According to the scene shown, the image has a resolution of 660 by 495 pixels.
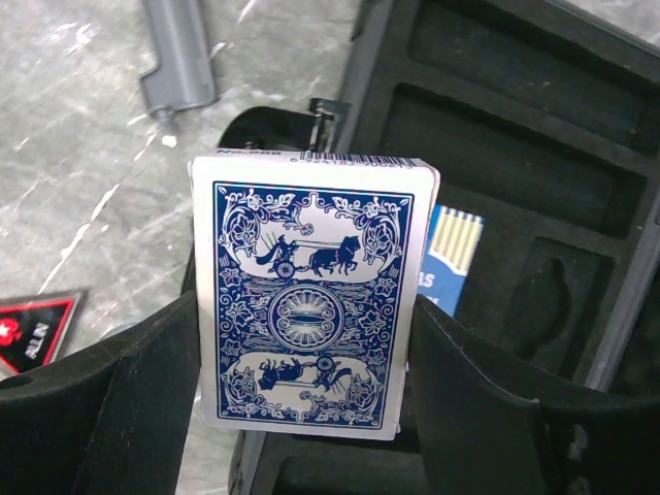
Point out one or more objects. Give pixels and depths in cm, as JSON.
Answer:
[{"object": "blue box", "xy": [451, 258], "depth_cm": 23.8}, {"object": "blue card deck", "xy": [310, 258], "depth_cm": 12.6}]

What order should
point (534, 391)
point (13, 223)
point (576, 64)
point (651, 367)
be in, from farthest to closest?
point (651, 367)
point (576, 64)
point (13, 223)
point (534, 391)

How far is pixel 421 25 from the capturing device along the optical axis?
236mm

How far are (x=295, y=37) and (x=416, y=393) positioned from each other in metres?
0.210

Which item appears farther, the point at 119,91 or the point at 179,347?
the point at 119,91

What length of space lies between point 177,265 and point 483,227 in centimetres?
17.7

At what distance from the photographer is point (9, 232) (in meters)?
0.237

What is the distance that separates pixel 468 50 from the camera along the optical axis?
24.9 centimetres

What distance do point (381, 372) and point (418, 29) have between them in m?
0.185

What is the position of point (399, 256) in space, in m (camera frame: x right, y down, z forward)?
(0.019, 0.002, 0.126)

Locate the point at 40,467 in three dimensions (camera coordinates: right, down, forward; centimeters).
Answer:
(-4.0, 3.0, 6.1)

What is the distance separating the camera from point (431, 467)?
0.110 metres

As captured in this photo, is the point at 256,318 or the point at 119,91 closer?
the point at 256,318

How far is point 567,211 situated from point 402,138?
12.4 centimetres

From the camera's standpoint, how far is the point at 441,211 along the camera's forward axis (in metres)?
0.232

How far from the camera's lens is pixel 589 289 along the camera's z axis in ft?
0.957

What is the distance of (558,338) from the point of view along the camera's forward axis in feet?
0.967

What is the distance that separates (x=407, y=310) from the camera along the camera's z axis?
132mm
